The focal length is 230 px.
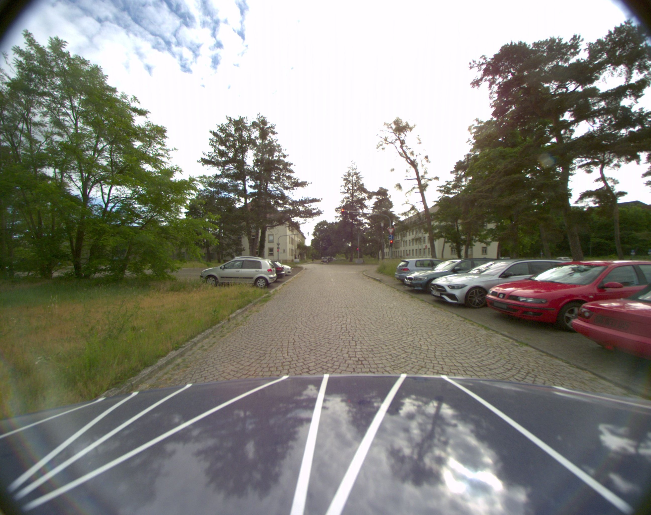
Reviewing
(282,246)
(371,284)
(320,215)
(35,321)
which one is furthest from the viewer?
(282,246)

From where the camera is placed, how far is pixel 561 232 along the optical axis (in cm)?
1269

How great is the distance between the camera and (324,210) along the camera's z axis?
30827 mm

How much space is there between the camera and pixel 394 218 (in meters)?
46.1

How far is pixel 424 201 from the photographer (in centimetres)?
3016

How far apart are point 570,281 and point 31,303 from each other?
1543 centimetres

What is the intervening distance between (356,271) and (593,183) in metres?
18.3

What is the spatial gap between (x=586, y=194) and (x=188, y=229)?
19.5m

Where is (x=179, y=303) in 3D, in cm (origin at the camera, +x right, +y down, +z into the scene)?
(-505, 148, 784)

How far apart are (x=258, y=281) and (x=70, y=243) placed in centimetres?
719

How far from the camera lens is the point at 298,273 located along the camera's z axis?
2392cm

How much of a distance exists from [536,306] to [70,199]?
47.6 feet

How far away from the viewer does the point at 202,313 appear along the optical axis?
5.97m

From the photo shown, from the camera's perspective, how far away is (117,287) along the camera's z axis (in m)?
9.29

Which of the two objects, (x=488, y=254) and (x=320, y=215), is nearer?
(x=320, y=215)

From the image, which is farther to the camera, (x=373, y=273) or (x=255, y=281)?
(x=373, y=273)

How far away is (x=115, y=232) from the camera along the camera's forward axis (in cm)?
854

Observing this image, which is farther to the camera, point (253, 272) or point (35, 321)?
point (253, 272)

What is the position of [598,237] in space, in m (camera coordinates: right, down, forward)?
(86.73, -7.08, 72.90)

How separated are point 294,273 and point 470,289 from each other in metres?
17.9

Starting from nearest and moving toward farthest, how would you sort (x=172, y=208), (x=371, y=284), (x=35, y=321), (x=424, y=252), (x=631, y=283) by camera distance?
1. (x=631, y=283)
2. (x=35, y=321)
3. (x=172, y=208)
4. (x=371, y=284)
5. (x=424, y=252)

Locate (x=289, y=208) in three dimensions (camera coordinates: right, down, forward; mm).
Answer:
(-5470, -7467, 33406)

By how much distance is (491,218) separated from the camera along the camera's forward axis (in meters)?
25.0
